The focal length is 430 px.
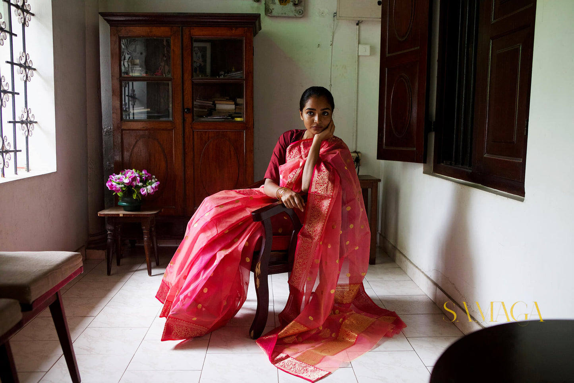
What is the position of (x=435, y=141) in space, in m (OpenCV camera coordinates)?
(1.01, -0.34, 2.94)

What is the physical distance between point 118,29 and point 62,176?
1.31 m

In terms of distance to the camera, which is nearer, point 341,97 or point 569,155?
point 569,155

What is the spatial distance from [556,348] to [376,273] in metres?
2.58

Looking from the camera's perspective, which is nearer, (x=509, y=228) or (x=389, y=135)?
(x=509, y=228)

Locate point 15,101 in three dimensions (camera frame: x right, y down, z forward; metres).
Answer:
(-1.91, -0.63, 3.04)

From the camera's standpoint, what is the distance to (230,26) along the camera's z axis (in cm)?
364

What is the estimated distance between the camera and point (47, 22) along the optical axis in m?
3.19

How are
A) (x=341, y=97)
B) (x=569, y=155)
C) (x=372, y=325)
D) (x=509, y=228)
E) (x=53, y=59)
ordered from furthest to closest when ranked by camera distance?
(x=341, y=97)
(x=53, y=59)
(x=372, y=325)
(x=509, y=228)
(x=569, y=155)

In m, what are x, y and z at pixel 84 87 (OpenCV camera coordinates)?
(-1.80, -0.93, 3.85)

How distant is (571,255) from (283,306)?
1685 mm

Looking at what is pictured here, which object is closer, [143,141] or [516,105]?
[516,105]

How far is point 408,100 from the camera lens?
312 cm

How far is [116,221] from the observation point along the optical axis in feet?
11.1

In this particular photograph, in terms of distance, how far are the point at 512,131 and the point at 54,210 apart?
3119mm

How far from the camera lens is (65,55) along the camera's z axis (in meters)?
3.44

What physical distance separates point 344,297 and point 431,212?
0.94m

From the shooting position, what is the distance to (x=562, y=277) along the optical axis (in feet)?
5.23

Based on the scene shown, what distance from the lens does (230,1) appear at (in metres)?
4.09

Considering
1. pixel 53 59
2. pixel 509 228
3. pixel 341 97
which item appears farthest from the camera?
pixel 341 97

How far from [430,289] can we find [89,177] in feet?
9.97

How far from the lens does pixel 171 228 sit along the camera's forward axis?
151 inches

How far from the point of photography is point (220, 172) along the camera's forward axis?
12.4ft
